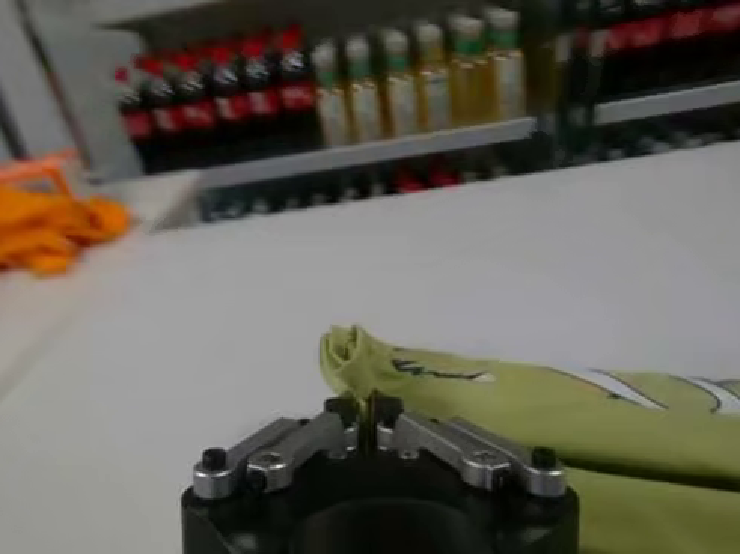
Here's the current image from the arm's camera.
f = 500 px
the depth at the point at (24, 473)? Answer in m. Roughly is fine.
0.29 m
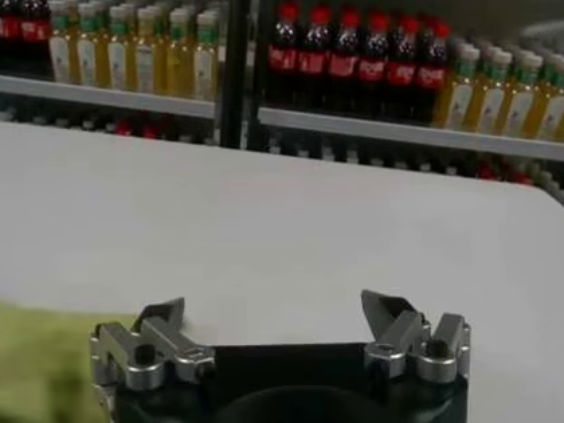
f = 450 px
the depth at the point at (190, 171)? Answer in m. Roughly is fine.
0.55 m
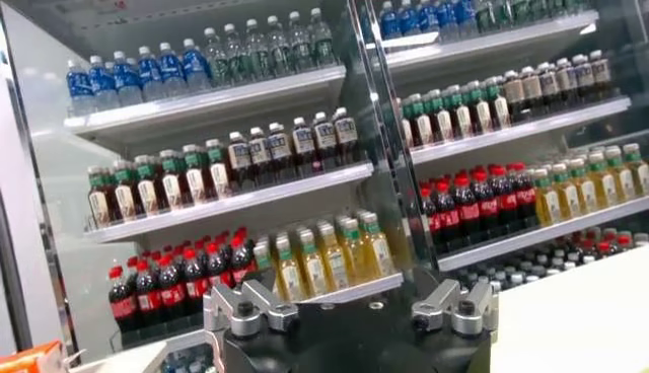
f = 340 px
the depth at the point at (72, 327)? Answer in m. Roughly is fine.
0.85 m
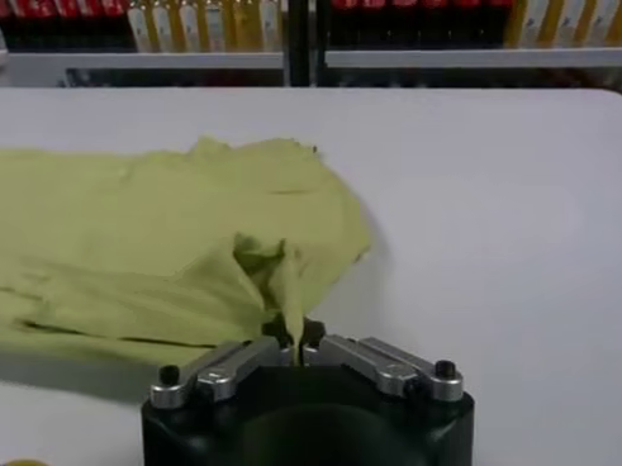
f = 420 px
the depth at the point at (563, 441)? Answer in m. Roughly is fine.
0.22 m
